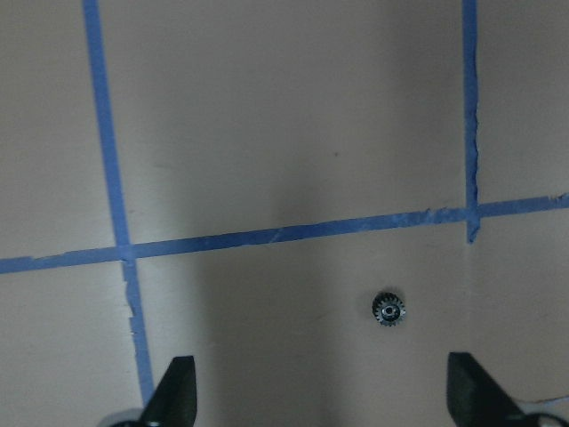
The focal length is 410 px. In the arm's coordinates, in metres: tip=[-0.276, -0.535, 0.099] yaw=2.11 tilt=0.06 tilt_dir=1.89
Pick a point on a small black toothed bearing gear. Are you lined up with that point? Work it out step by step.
Small black toothed bearing gear: at (389, 311)
Spot straight below the gripper: (295, 273)
Offset right in the picture ≈ 0.066 m
Offset up in the picture ≈ -0.029 m
Picture right, in the arm's axes = (cos(yaw), sin(yaw)) = (cos(2.11), sin(2.11)) = (-0.513, 0.858)
Picture up, in the arm's axes = (-sin(yaw), cos(yaw)) = (-0.858, -0.513)
Move = offset right × picture right + offset up × picture up = 0.066 × (-0.513, 0.858) + (-0.029) × (-0.858, -0.513) = (-0.009, 0.072) m
New position = tip + move = (-0.276, -0.535) + (-0.009, 0.072) = (-0.285, -0.463) m
Distance to move = √((-0.009)² + 0.072²) = 0.073 m
Lined up (within 0.02 m)? 0.073 ≥ 0.02, so no
